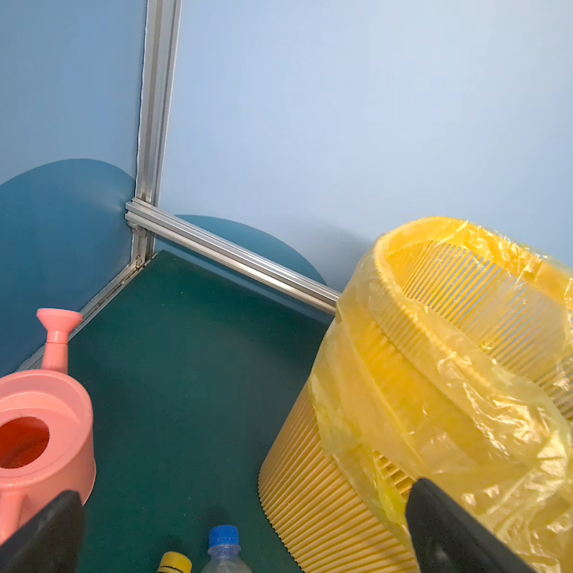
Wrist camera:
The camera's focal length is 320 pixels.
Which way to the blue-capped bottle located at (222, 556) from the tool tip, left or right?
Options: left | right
left
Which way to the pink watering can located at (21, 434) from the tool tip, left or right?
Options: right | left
left
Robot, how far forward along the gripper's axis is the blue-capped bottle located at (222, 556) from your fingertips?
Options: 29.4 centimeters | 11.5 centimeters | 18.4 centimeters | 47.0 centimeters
11.5 centimeters
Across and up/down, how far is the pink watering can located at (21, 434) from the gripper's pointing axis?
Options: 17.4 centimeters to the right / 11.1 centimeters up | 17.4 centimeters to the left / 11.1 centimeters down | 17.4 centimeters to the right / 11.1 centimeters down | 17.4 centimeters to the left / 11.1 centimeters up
17.4 centimeters to the left / 11.1 centimeters down
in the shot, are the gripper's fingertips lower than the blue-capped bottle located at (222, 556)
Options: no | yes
no
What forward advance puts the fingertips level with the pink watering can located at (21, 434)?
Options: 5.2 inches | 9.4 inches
5.2 inches
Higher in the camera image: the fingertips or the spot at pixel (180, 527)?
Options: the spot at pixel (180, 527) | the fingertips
the fingertips
